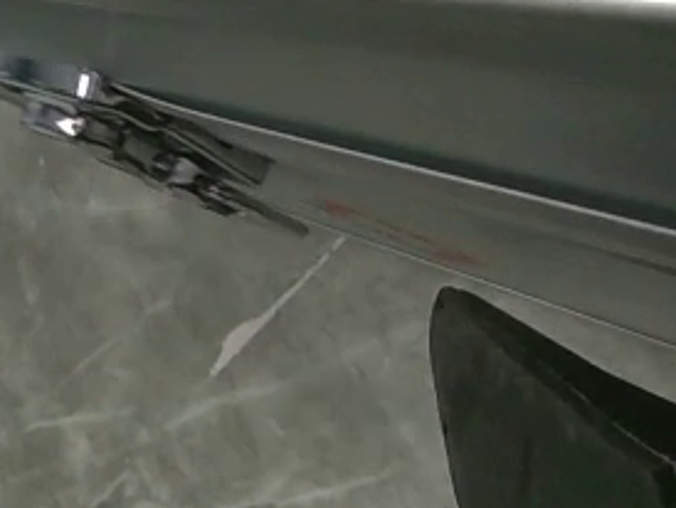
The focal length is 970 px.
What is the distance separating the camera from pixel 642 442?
9.3cm

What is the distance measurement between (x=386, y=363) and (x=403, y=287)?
0.73 inches

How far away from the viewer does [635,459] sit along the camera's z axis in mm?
89

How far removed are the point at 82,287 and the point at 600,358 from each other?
17.1cm

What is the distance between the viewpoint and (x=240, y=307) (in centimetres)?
26.8

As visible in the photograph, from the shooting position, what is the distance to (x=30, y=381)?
0.31 metres

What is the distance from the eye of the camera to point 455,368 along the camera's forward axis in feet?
0.47

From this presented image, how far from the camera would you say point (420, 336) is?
23.2cm

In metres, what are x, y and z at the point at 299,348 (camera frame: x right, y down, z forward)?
(-0.010, 0.024, 0.252)

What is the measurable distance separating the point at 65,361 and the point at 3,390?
0.03 meters

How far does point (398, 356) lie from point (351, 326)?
1.6 centimetres

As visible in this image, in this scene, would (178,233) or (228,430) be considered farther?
(178,233)

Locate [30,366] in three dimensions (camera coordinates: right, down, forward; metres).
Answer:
(-0.102, 0.038, 0.315)

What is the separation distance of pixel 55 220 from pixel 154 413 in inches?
3.57

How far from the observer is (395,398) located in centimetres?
23.2

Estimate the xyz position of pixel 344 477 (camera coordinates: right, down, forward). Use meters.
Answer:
(0.001, 0.052, 0.234)

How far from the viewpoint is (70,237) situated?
1.056 feet

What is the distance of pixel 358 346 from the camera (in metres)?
0.24

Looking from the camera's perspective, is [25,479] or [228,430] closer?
[228,430]

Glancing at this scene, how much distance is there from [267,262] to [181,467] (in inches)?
2.38
